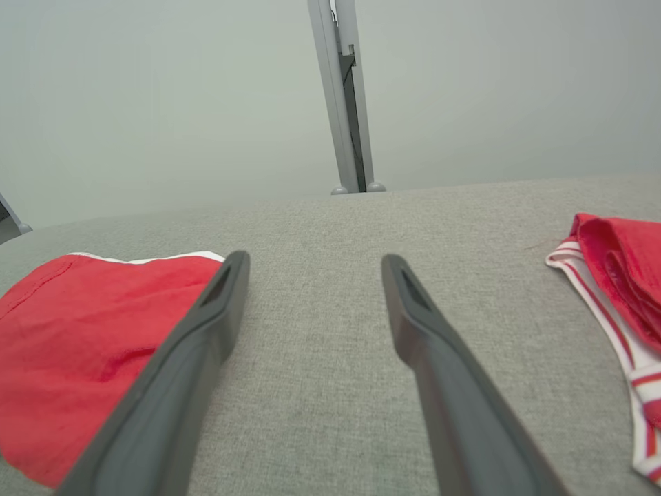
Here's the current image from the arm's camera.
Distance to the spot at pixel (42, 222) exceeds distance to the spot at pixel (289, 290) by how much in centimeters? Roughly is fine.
Just about 68 cm.
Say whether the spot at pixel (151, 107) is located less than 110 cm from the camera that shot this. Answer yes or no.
yes
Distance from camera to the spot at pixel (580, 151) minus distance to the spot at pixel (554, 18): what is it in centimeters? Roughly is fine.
10 cm more distance.
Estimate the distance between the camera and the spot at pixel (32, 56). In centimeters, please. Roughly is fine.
Depth: 66 cm.
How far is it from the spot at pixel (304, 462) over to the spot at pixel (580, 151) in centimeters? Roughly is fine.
Approximately 68 cm.
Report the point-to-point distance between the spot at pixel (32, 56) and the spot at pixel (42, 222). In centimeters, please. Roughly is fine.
It's about 49 cm.
